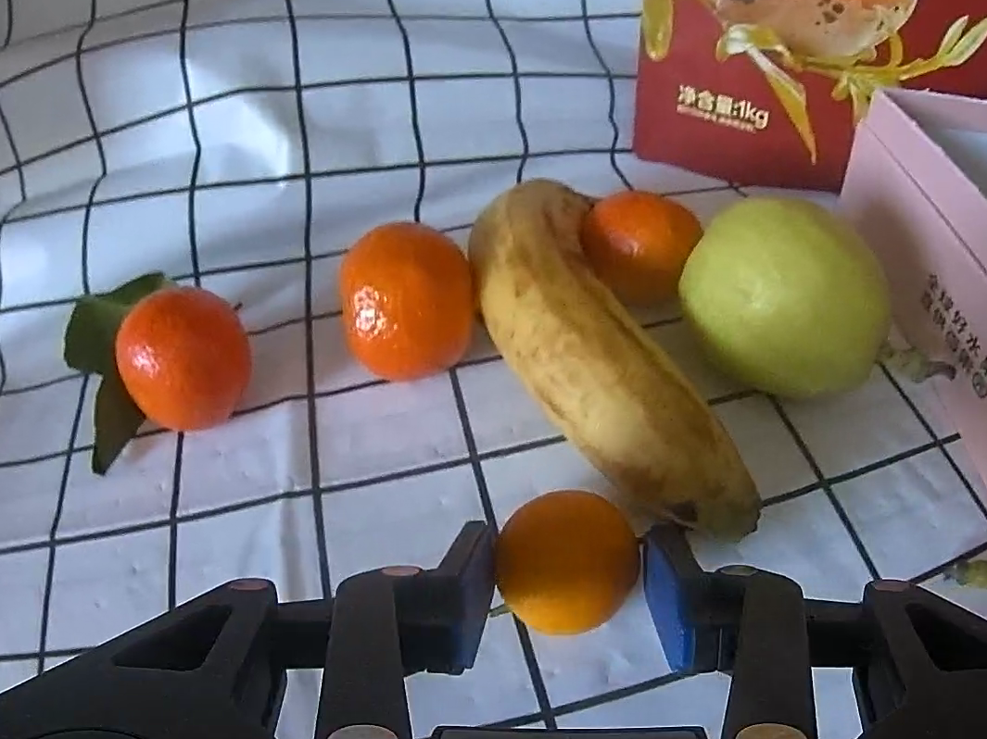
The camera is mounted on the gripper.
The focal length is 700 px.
Q1. If the arm picks up the banana and sets it down on the green pear, is its sideways motion in the image rightward?
[A] yes
[B] no
A1. [A] yes

Q2. In the camera view, does sliding the banana toward the green pear mean moving it left or right?
[A] left
[B] right
A2. [B] right

